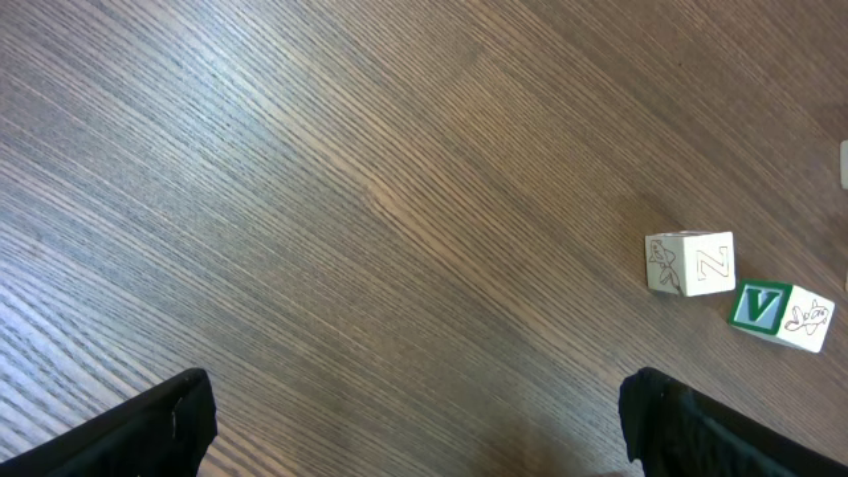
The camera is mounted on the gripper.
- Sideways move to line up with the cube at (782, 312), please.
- 18.9 cm to the right.
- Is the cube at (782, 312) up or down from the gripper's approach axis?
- Move the gripper down.
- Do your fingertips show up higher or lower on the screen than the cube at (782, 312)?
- The fingertips are lower in the shot.
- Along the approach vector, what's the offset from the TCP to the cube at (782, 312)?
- Close to 11.5 cm.
